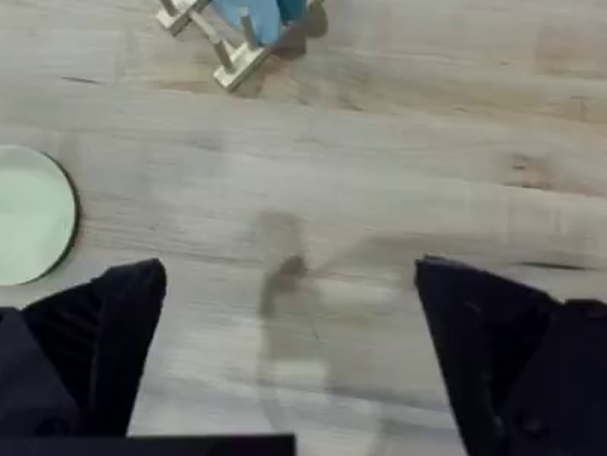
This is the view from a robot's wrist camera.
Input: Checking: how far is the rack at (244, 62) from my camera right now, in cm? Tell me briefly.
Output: The estimated depth of the rack at (244, 62) from the camera is 43.7 cm.
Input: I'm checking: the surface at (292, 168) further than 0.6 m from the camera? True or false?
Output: false
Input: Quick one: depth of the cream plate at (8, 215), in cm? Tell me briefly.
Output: The cream plate at (8, 215) appears at a camera distance of 44.9 cm.
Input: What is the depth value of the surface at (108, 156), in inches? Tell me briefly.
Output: Seen from the camera, the surface at (108, 156) lies at a depth of 17.7 in.
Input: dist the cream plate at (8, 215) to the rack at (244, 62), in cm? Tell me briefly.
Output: The distance of the cream plate at (8, 215) from the rack at (244, 62) is about 23.1 cm.
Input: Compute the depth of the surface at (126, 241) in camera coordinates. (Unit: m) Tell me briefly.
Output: The camera sees the surface at (126, 241) at a depth of 0.444 m.
